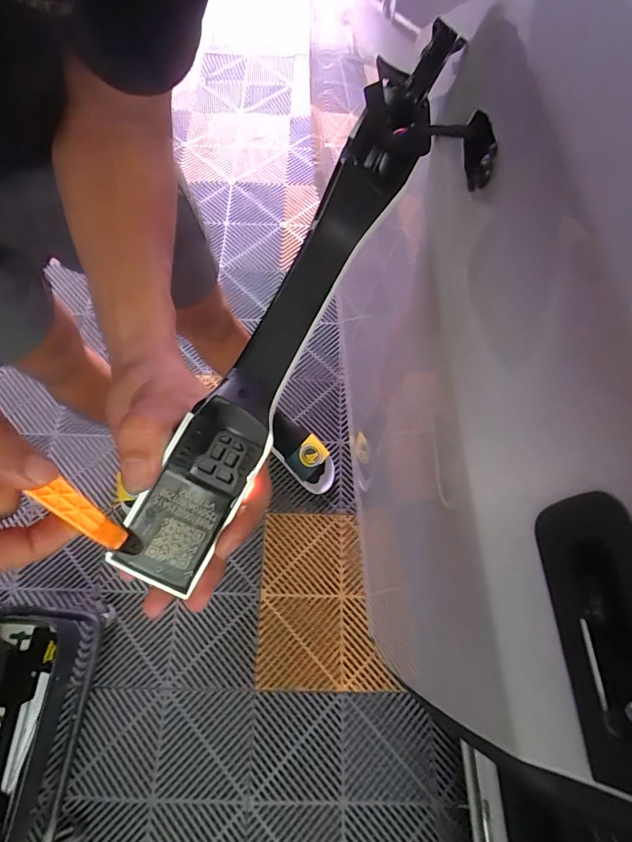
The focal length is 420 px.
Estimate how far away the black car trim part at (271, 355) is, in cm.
21.1
